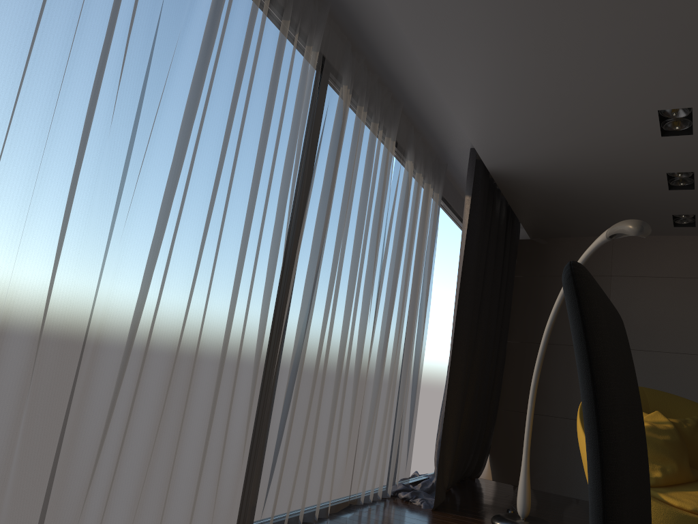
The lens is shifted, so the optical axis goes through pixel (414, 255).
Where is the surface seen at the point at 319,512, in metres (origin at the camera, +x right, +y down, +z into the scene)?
(-0.54, 1.46, 3.40)

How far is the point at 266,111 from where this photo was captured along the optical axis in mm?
2686

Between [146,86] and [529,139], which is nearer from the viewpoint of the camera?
[146,86]

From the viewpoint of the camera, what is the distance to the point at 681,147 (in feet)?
12.7

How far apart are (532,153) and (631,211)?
1430 mm

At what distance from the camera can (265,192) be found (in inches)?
108

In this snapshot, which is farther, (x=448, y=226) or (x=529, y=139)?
(x=448, y=226)

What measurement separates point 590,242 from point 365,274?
3.06 metres

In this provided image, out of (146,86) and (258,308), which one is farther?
(258,308)

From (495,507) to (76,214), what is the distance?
374 cm

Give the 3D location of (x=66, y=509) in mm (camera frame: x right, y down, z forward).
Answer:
(-1074, 779, 1846)

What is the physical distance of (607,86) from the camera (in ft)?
10.7

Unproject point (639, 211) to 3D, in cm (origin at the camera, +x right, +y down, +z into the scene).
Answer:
(193, -38, 515)

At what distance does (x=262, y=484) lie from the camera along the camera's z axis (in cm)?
283

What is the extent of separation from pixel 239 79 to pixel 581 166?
270 centimetres

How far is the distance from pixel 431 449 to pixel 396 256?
217 centimetres

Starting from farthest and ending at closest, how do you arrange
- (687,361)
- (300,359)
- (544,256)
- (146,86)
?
(544,256), (687,361), (300,359), (146,86)

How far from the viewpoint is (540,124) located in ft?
12.4

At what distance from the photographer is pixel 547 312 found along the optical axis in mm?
6103

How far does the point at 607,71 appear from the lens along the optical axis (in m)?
3.11

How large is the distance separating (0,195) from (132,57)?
2.16 ft

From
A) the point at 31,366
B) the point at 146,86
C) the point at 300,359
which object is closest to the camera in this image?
the point at 31,366

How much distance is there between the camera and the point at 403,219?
14.0 ft
